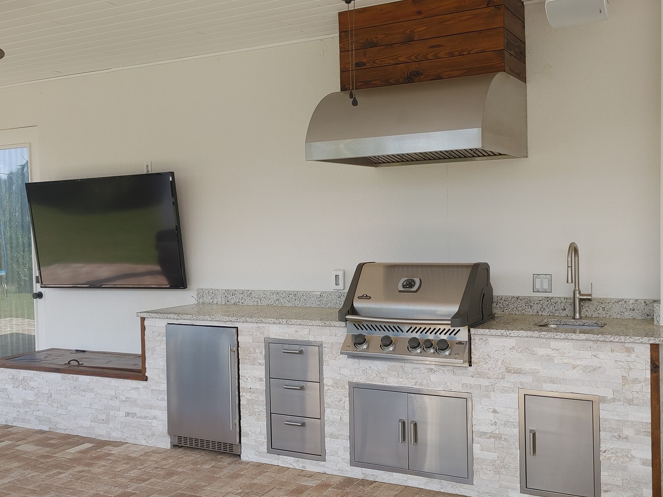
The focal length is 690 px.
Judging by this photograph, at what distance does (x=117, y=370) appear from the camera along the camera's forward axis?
4.47m

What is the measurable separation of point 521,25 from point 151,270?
9.64 ft

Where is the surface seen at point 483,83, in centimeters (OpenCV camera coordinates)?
(71, -78, 322)

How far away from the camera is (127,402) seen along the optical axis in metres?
4.40

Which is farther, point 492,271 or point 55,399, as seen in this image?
point 55,399

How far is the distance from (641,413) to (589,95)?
162cm

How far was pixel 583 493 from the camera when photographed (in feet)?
10.0

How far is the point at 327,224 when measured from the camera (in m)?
4.33

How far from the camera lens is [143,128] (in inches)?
197

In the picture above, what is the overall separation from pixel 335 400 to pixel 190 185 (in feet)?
6.54

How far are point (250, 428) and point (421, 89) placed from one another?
2.10 metres

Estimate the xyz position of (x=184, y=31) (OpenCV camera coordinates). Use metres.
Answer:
(-0.88, -1.31, 4.19)

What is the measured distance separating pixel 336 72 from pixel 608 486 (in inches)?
108

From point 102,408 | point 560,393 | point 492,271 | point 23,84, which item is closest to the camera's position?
point 560,393

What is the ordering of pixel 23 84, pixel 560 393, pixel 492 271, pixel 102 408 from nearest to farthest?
pixel 560 393 → pixel 492 271 → pixel 102 408 → pixel 23 84

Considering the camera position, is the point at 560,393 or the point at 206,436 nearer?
the point at 560,393

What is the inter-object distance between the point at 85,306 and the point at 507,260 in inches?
129

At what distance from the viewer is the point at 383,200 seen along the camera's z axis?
13.5ft

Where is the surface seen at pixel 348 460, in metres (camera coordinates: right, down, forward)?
(0.09, 1.12, 3.63)

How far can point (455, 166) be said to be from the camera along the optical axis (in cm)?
388

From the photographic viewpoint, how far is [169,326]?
13.7 feet

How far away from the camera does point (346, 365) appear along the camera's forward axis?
142 inches
